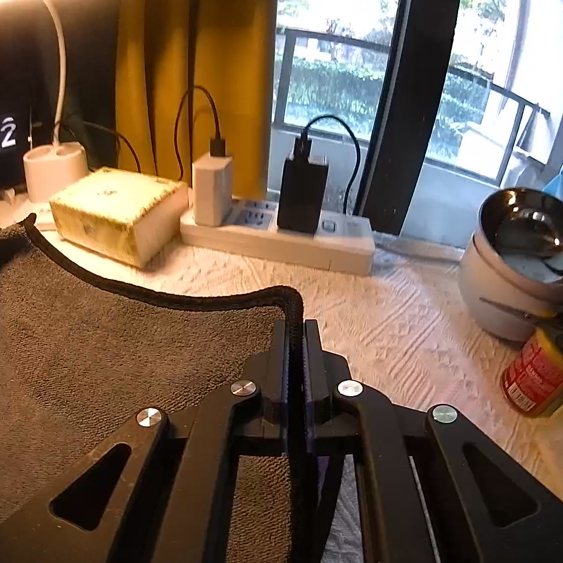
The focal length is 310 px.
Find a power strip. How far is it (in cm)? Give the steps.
Position in the image: (342, 244)
Opposite edges: (181, 216), (374, 248)
Size in pixels = sqrt((374 - 181)**2 + (248 - 216)**2) = 196 px
Real size ~ 18.7 cm
Depth = focal length * real size / size in pixels = 310 * 18.7 / 196 = 29.6 cm
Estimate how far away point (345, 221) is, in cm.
31.9
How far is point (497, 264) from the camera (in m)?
0.187
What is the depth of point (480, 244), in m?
0.211
